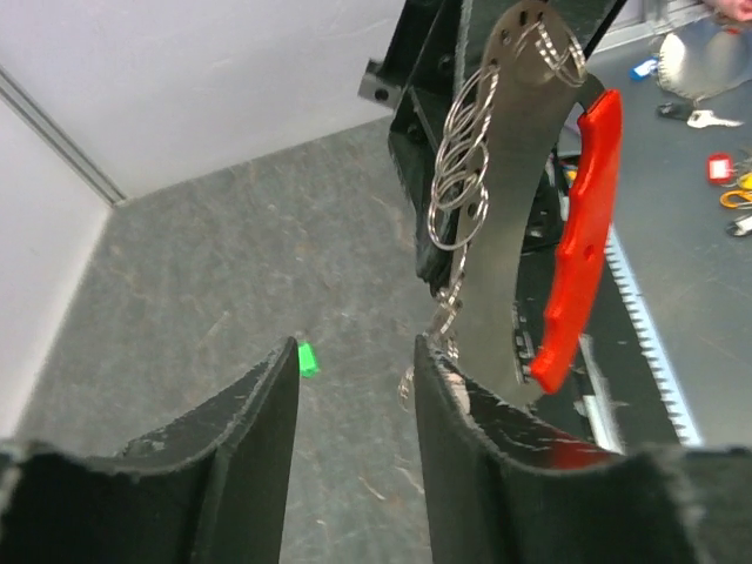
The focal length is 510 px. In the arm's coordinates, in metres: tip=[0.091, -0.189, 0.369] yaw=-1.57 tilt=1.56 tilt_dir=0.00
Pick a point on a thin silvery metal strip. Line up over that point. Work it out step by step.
Thin silvery metal strip: at (665, 378)
Spot straight below the gripper: (528, 562)
Gap right in the image: about 0.149 m
Gap up in the image: about 0.138 m
Image right, in the arm's axes = (cos(yaw), sin(yaw)) = (cos(-1.57), sin(-1.57)) = (0.001, -1.000)
Image up, in the arm's axes = (-sin(yaw), cos(yaw)) = (1.000, 0.001)
Move = gap right * image right + gap up * image up = 0.149 * (0.001, -1.000) + 0.138 * (1.000, 0.001) = (0.138, -0.149) m
New position = tip + move = (0.091, -0.189) + (0.138, -0.149) = (0.229, -0.338) m
Distance to move = sqrt(0.138^2 + (-0.149)^2) = 0.203 m
Lined up to begin with (within 0.02 m)? 0.203 >= 0.02, so no
